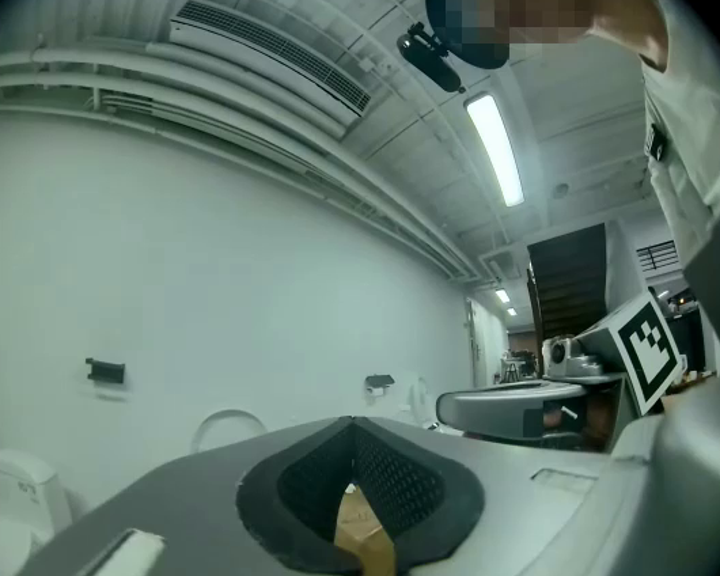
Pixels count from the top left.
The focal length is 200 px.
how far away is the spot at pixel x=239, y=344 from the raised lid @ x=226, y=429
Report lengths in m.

~0.473 metres

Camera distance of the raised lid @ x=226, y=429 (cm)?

~60.8 centimetres

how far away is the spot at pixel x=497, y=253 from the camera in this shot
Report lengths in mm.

~2646 millimetres

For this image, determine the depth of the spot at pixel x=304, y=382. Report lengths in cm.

~118.1 centimetres

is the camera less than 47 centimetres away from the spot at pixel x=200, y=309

no

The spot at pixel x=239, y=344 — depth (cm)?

~98.1 centimetres

